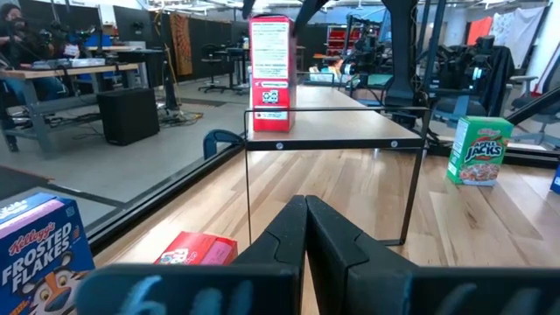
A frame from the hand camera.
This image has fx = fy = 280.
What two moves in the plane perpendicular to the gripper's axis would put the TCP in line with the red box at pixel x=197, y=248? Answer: 0.063 m left / 0.057 m down
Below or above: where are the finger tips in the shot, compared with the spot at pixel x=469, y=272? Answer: above
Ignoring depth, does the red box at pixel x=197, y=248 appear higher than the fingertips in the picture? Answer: no
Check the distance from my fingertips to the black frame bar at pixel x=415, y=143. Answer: 0.252 m
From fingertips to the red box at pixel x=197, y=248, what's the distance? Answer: 0.099 m
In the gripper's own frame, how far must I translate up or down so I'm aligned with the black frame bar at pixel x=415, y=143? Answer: 0.036 m down
